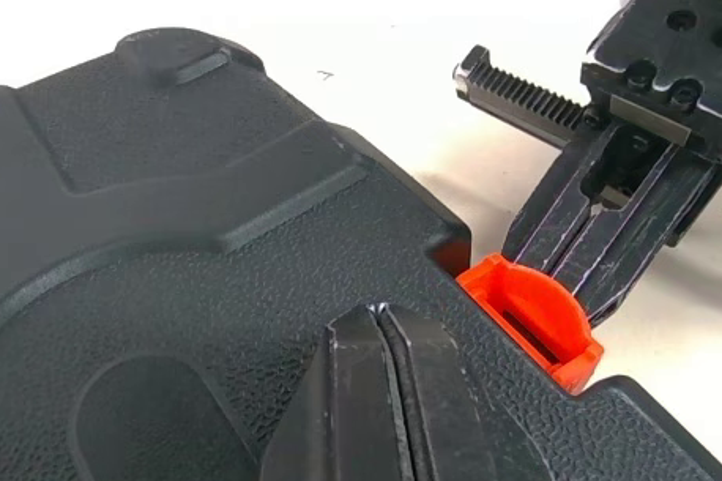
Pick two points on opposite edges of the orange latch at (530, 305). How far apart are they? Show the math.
True size ≈ 2.7 cm
Opposite edges: (484, 259), (595, 369)
Apparent size = √((595 − 484)² + (369 − 259)²) = 156 px
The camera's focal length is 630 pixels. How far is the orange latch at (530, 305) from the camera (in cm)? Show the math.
Distance from the camera = focal length × true size / apparent size = 630 × 2.7 / 156 = 10.9 cm
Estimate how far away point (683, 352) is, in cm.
15.7
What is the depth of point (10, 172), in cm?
13.3
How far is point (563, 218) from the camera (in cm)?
13.6
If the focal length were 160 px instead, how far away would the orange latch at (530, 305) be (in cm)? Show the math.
Distance from the camera = focal length × true size / apparent size = 160 × 2.7 / 156 = 2.8 cm
